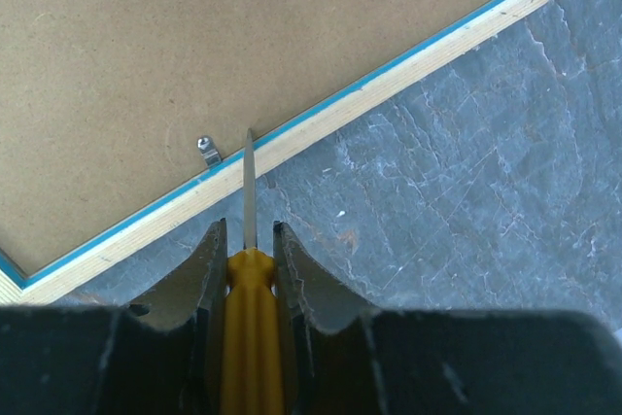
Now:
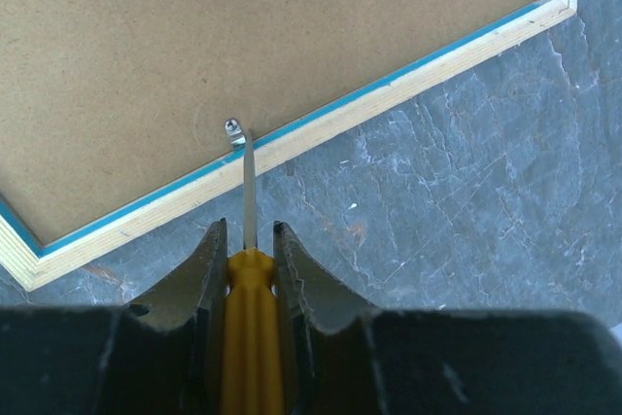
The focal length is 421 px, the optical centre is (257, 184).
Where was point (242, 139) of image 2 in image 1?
[216, 156]
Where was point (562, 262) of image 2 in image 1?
[571, 255]
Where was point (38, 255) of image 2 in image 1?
[21, 286]
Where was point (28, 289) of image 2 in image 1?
hidden
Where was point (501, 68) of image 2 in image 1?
[481, 62]
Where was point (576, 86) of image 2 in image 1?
[563, 74]
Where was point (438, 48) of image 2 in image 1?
[409, 47]
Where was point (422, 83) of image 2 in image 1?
[395, 84]
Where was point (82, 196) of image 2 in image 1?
[61, 225]
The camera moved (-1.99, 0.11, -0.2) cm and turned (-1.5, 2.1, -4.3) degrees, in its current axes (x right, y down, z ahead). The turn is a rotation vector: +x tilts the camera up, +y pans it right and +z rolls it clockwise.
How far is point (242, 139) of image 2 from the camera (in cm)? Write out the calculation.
Same point in image 1: (216, 156)
Lens distortion: small
Without the rotation = (216, 156) rotated by (1.5, -2.1, 4.3) degrees = (203, 141)
Disparity in x = 203 − 242 = -39 px
Pixels from centre = 203 − 257 = -54 px
Depth = (focal length × move right − pixels from centre × move ahead) ÷ disparity = (421 × (-1.99) − (-54) × (-0.2)) ÷ (-39) = (-837.79 − 10.8) ÷ (-39) = -848.59 ÷ (-39) = 21.8 cm
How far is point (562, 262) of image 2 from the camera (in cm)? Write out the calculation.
Same point in image 1: (571, 255)
Lens distortion: small
Without the rotation = (571, 255) rotated by (1.5, -2.1, 4.3) degrees = (541, 264)
Disparity in x = 541 − 562 = -21 px
Pixels from centre = 541 − 257 = 284 px
Depth = (focal length × move right − pixels from centre × move ahead) ÷ disparity = (421 × (-1.99) − 284 × (-0.2)) ÷ (-21) = (-837.79 − (-56.8)) ÷ (-21) = -780.99 ÷ (-21) = 37.2 cm
